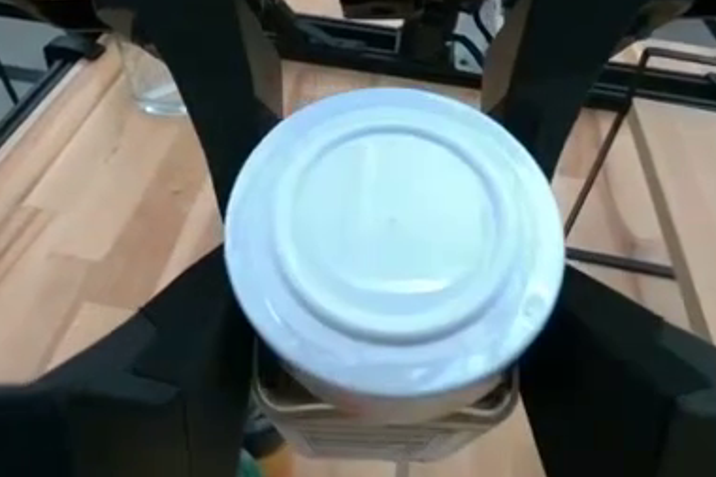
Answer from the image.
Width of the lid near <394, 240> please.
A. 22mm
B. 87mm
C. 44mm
C. 44mm
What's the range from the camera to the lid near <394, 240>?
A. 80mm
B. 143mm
A. 80mm
